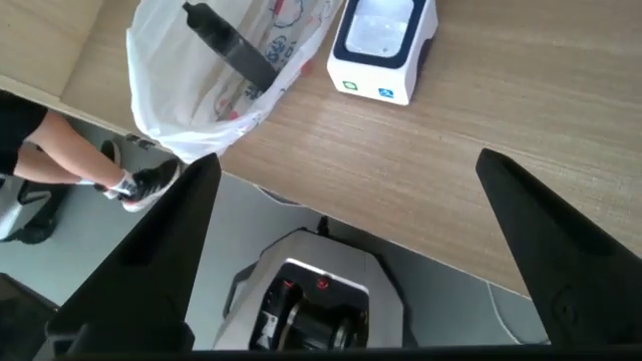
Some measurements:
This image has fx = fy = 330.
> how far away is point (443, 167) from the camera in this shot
Point (443, 167) sits about 14.1 inches away.
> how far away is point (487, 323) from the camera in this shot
Point (487, 323) sits about 38.0 inches away.
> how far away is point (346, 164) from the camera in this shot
Point (346, 164) sits about 15.7 inches away.
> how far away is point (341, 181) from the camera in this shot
Point (341, 181) sits about 15.6 inches away.
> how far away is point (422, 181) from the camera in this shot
Point (422, 181) sits about 14.3 inches away.
